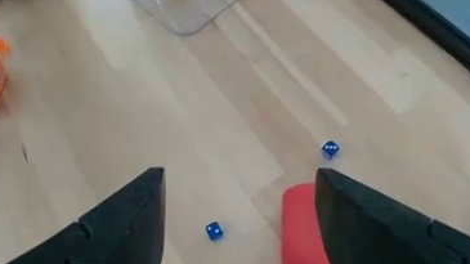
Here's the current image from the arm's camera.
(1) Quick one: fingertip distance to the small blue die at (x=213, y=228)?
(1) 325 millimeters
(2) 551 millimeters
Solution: (1)
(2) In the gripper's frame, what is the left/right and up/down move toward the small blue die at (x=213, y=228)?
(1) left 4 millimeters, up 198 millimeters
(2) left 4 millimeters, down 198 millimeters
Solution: (2)
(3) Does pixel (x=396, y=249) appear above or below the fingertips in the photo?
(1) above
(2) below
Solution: (2)
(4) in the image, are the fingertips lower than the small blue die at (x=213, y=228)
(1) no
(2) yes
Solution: (1)
